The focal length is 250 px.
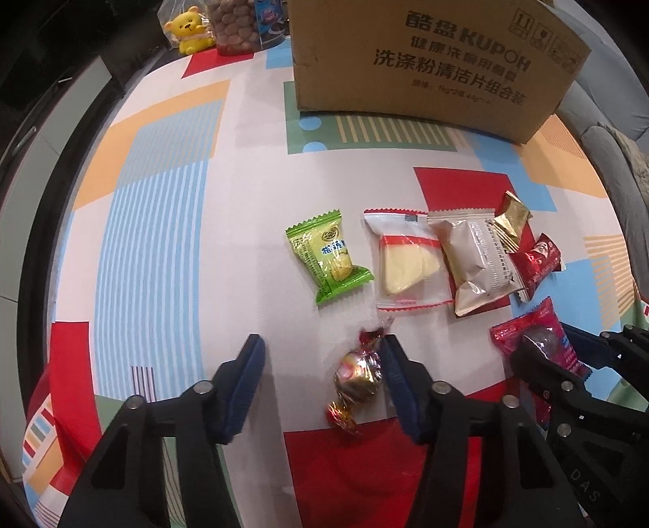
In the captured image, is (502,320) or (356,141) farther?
(356,141)

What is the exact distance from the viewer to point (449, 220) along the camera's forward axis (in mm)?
119

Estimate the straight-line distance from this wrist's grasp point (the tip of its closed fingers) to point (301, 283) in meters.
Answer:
0.03

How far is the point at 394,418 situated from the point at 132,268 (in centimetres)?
18.6

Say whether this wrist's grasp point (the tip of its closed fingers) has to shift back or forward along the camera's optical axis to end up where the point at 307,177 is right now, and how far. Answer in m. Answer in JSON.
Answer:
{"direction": "forward", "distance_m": 0.019}

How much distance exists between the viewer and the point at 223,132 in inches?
6.43

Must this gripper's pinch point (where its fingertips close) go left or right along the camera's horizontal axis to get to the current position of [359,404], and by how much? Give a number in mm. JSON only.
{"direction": "right", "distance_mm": 20}

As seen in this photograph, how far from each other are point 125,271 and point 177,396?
0.09 metres

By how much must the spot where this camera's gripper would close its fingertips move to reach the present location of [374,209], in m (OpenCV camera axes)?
(0.032, -0.074, 0.012)

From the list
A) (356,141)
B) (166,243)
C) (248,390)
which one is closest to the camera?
(248,390)

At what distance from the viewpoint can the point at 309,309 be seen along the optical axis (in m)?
0.13

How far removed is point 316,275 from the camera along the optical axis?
0.12 m

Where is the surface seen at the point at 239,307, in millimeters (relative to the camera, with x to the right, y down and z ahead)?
(-44, 17, 128)

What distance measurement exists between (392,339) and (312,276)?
1.96 inches

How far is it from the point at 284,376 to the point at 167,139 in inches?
8.35

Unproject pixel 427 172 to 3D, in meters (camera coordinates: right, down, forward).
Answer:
(0.074, -0.073, 0.152)

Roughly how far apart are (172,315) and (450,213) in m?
0.17

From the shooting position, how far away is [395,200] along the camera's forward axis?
0.476 ft

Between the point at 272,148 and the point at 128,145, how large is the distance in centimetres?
16.5

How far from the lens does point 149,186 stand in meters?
0.15

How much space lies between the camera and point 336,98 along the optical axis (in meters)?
0.15

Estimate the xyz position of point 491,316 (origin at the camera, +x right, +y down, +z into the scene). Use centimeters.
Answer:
(10.3, 2.4, 12.5)

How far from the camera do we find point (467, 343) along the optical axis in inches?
4.79

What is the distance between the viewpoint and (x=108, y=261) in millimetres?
135

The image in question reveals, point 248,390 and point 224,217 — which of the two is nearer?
point 248,390

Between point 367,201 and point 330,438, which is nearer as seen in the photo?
point 330,438

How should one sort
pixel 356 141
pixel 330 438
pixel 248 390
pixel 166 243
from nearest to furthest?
pixel 248 390 → pixel 330 438 → pixel 166 243 → pixel 356 141
